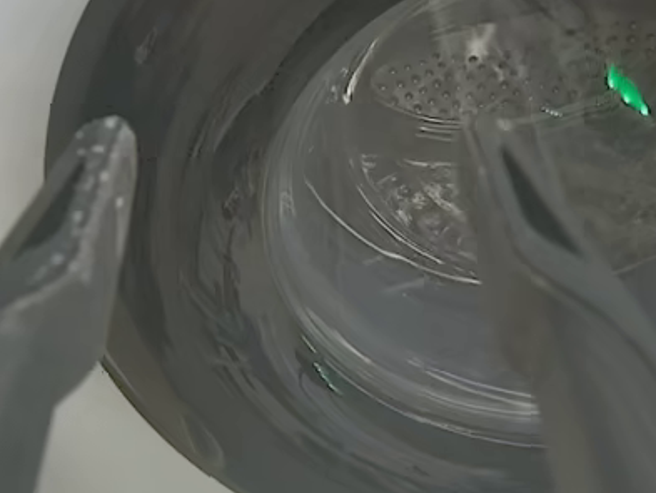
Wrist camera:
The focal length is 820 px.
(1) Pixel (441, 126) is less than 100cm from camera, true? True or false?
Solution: True.
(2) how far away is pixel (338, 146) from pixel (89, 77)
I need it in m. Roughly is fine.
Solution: My estimate is 0.14m.
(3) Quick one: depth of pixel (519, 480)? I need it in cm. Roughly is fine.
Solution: Looks like 51cm.
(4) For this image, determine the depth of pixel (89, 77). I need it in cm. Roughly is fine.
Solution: Close to 33cm.
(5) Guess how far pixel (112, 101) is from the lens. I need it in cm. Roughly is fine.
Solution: I'd estimate 34cm.
